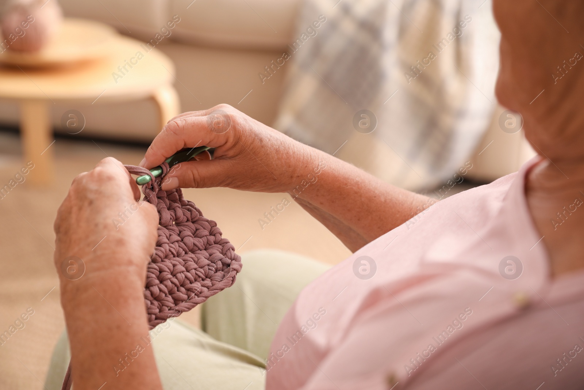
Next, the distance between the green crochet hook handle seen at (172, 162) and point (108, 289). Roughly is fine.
Approx. 6 inches.
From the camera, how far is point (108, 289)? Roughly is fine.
Approx. 22 inches.
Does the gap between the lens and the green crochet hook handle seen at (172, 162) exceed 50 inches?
No.
